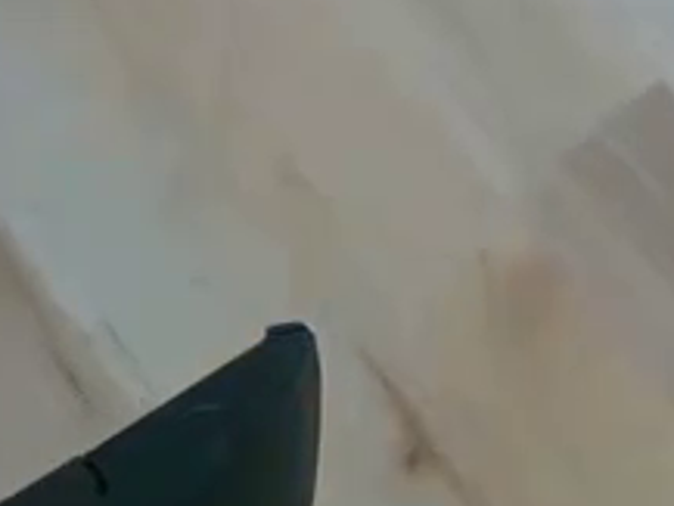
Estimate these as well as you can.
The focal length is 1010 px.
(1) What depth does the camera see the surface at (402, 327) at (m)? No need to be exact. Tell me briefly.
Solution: About 0.22 m.
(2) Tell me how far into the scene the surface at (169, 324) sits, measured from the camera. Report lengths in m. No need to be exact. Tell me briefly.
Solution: About 0.23 m from the camera.
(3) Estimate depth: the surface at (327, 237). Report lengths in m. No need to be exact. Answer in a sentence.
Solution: That's 0.22 m.
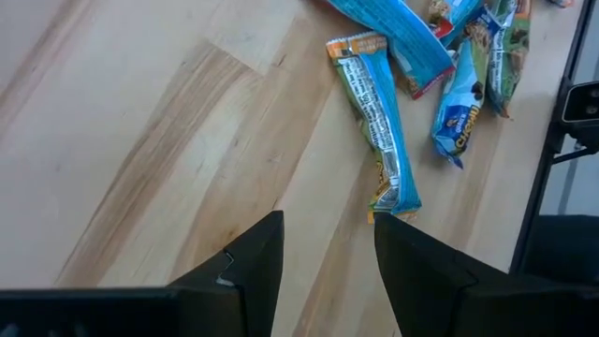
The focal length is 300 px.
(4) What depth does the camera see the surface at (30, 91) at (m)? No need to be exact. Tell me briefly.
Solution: About 0.14 m.
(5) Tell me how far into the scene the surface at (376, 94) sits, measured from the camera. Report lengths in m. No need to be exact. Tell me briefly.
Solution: About 0.19 m from the camera.
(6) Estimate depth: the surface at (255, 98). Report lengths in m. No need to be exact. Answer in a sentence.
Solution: That's 0.18 m.
